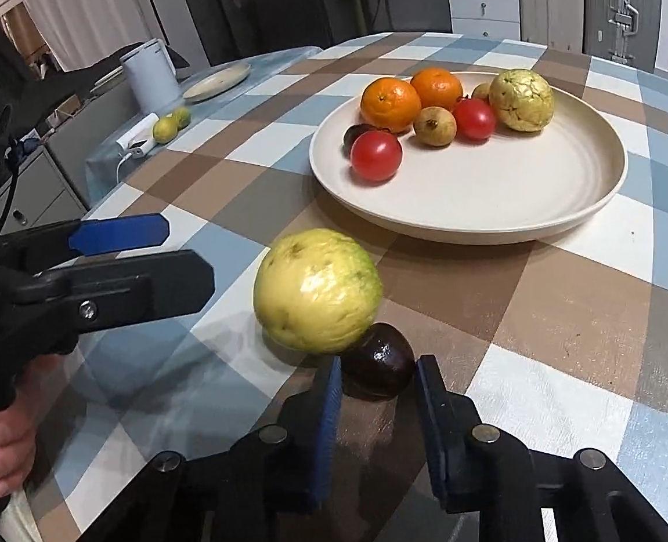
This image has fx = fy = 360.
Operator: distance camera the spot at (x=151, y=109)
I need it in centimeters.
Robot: about 95.0 centimeters
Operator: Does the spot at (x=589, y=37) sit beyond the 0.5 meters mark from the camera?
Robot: yes
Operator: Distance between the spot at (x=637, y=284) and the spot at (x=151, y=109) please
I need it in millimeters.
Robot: about 1225 millimeters
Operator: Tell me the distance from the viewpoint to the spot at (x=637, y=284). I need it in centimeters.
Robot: about 12.4 centimeters
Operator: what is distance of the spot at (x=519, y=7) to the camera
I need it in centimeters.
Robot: about 112.5 centimeters
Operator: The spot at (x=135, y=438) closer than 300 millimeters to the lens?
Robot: yes
